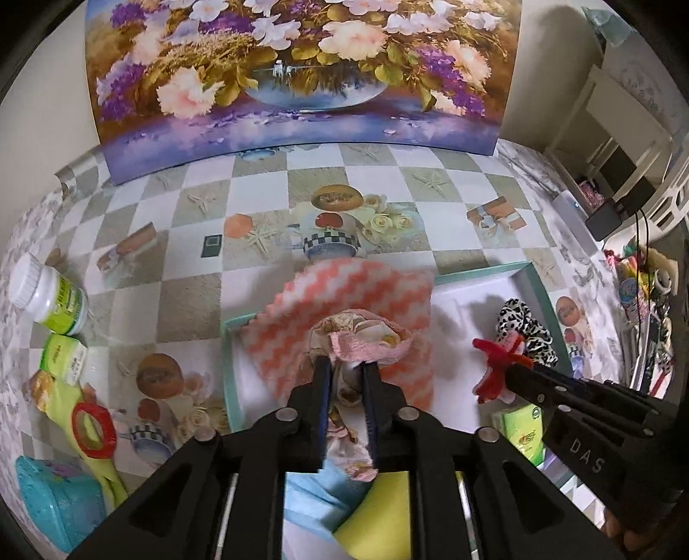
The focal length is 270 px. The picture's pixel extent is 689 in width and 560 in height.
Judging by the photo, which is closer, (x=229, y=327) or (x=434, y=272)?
(x=229, y=327)

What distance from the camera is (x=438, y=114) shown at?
11.02 inches

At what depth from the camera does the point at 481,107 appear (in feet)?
0.88

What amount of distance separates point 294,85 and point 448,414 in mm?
370

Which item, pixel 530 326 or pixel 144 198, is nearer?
pixel 530 326

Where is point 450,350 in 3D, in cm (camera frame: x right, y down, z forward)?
(9.0, 4.6, 20.7)

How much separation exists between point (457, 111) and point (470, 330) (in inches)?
11.66

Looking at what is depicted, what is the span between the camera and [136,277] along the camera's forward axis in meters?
0.21

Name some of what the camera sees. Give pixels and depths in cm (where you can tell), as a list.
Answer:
- scrunchie (526, 328): 19.5 cm
- white bottle (48, 297)
- yellow sponge (375, 517): 11.2 cm
- red ring (94, 431)
- bow (495, 362): 15.2 cm
- flower painting (302, 78): 22.5 cm

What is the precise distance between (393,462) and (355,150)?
32.7 centimetres

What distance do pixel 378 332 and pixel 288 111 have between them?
11.08 inches

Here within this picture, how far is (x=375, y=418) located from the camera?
0.246 feet

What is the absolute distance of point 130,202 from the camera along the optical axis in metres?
0.24

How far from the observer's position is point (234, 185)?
0.26 metres

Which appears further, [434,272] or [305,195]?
[305,195]

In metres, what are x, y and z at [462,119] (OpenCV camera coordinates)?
(0.169, -0.250, 0.286)

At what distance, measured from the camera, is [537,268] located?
25.7 centimetres

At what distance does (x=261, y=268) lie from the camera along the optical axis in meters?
0.22
